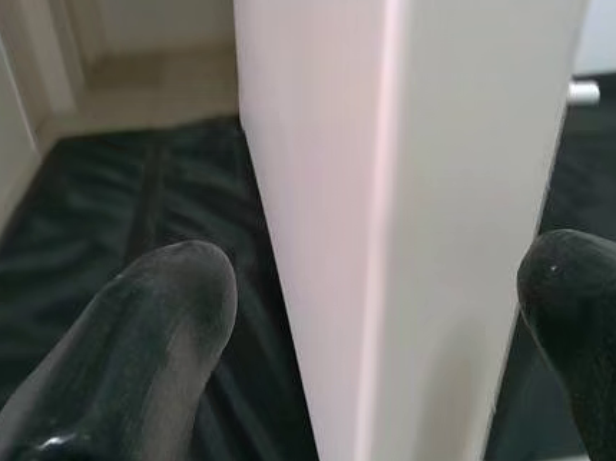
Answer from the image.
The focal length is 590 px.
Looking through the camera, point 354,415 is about 0.166 m away.
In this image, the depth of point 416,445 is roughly 0.166 m.
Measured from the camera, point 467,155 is 0.121 m away.
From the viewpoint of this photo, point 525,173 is 0.124 m away.
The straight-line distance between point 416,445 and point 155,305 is 0.117 m.
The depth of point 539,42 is 0.111 m.
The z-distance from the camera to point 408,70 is 0.112 m.
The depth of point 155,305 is 0.075 m.
